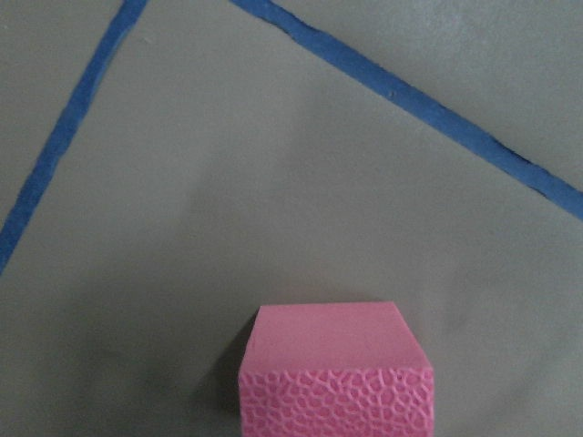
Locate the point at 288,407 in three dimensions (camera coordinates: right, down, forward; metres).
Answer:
(-0.001, 0.059, 0.131)

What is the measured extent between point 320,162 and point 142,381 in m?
0.13

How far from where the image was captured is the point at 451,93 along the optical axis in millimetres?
177

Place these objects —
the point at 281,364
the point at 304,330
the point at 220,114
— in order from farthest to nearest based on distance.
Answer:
the point at 220,114, the point at 304,330, the point at 281,364

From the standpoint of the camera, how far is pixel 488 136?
0.587ft

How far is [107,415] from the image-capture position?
7.98 inches

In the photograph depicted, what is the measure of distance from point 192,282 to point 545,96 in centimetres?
17.2

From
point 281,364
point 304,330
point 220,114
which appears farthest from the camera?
point 220,114

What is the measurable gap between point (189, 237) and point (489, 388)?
0.504 feet

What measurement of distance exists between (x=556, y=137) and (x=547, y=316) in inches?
3.10

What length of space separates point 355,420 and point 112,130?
151mm

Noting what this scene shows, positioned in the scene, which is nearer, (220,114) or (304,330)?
(304,330)

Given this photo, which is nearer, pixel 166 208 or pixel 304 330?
pixel 304 330

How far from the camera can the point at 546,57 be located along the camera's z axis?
174 mm

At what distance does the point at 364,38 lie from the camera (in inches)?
6.92

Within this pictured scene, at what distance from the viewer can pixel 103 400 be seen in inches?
7.94

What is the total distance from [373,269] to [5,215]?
169mm

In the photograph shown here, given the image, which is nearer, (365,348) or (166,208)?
(365,348)

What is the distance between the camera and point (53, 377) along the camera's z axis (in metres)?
0.20

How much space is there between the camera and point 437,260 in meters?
0.19

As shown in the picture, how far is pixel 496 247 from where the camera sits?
18.5 cm

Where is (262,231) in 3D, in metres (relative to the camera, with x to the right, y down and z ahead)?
(-0.013, 0.007, 0.188)

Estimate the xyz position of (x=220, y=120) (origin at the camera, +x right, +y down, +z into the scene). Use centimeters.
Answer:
(-3.1, -4.2, 18.3)
